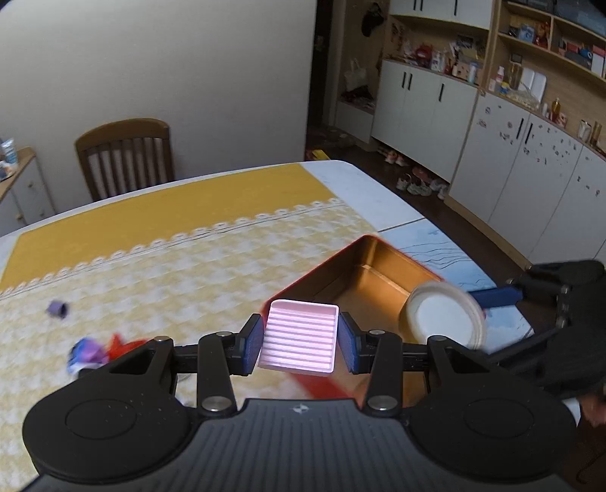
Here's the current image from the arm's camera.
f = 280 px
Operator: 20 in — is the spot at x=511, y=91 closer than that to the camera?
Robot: No.
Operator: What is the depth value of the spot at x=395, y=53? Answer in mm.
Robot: 2009 mm.
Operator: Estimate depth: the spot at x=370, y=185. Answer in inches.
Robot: 22.9 in.
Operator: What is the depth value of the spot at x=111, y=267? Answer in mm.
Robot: 353 mm.
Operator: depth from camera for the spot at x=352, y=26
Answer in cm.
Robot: 224.0 cm.
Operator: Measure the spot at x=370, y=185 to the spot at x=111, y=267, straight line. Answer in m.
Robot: 0.514 m.
